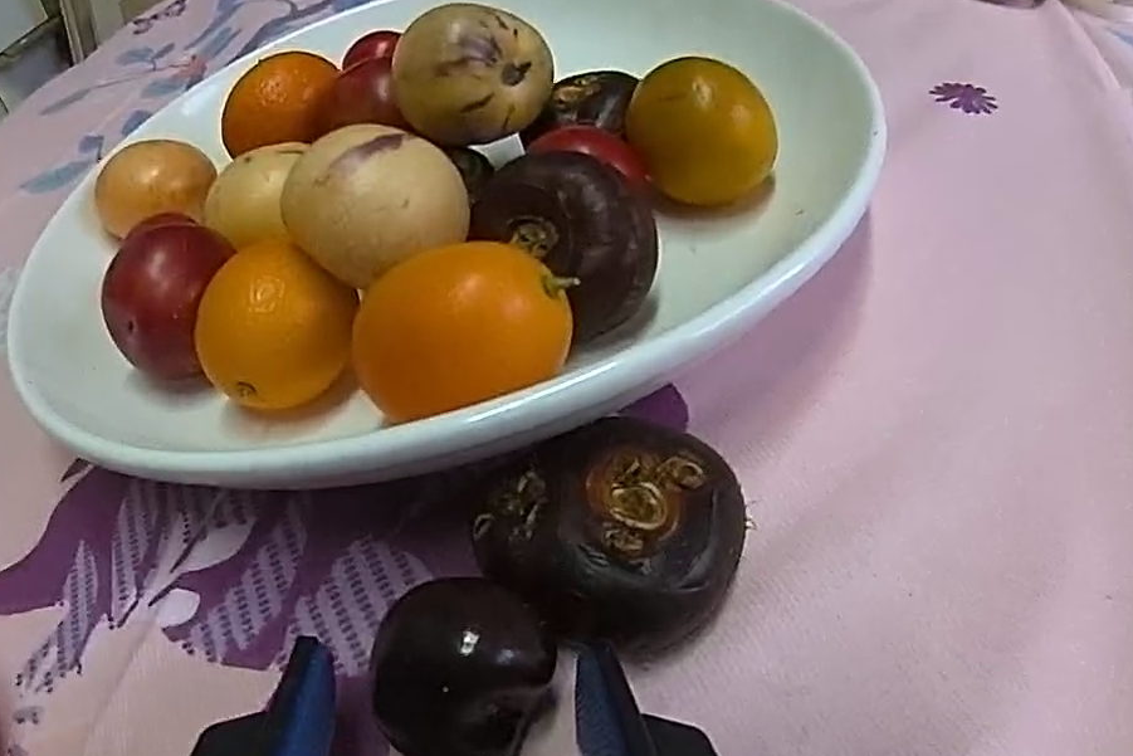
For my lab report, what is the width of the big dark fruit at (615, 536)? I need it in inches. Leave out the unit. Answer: 1.6
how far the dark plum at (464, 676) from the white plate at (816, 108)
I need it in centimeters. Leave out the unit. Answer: 16.9
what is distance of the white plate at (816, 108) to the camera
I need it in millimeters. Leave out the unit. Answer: 174
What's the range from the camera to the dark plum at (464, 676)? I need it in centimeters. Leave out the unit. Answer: 11.2
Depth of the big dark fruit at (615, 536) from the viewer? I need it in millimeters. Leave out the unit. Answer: 120
